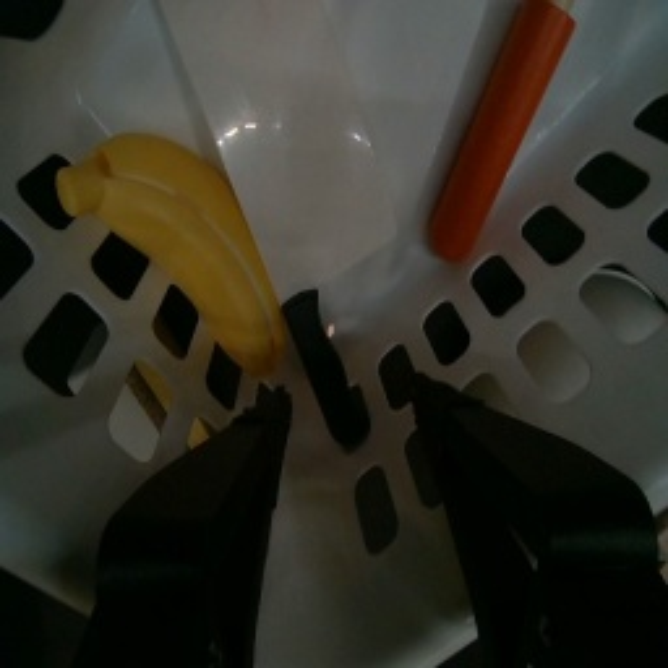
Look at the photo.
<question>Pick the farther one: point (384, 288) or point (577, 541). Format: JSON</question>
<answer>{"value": "point (384, 288)"}</answer>
